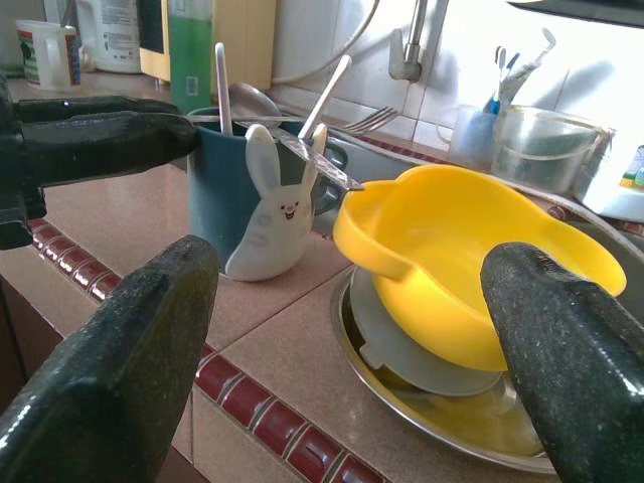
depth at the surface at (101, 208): 32.2 cm
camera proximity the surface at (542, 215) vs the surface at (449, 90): the surface at (542, 215)
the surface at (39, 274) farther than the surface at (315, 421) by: 10.2 cm
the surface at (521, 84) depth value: 53.6 cm
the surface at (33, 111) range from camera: 19.3 cm
